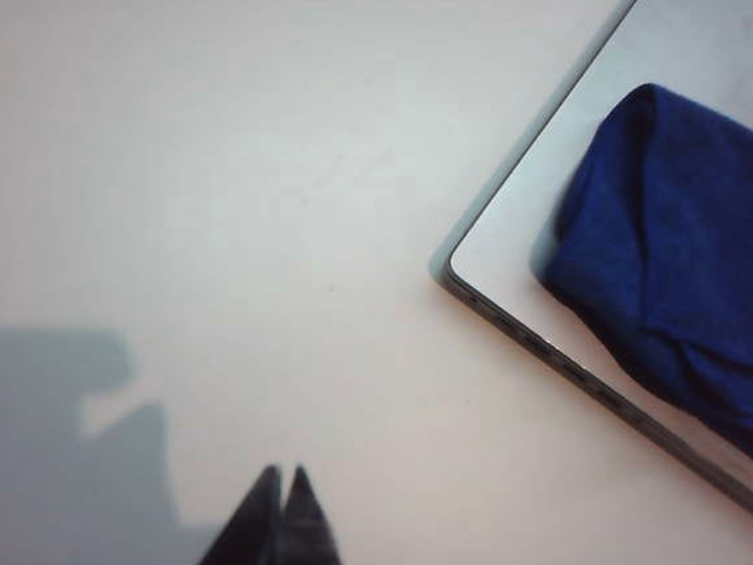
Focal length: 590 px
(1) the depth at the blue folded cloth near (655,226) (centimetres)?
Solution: about 28.6 cm
